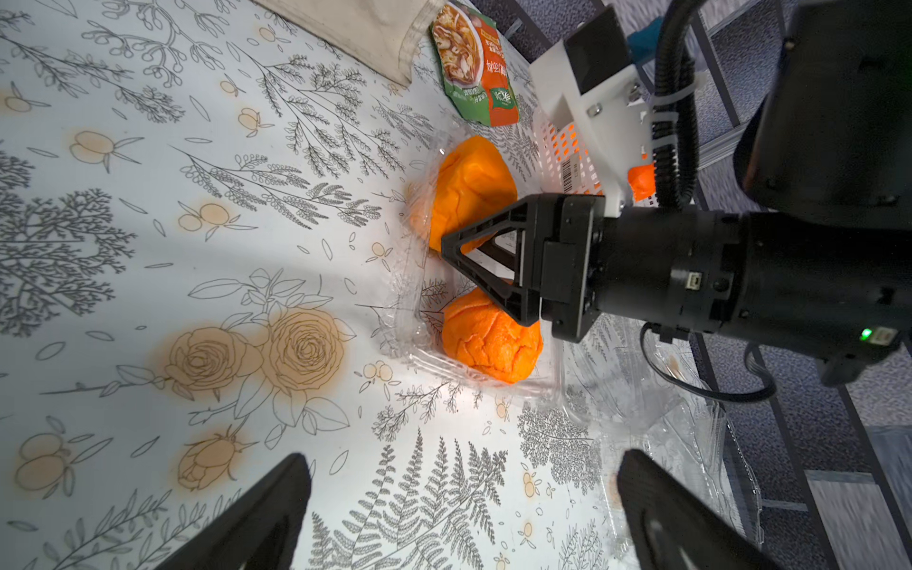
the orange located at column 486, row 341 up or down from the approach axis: Down
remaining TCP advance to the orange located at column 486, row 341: 0.096 metres
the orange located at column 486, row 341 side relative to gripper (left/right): Right
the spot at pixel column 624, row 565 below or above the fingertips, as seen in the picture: Below
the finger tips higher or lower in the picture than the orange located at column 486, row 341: Lower
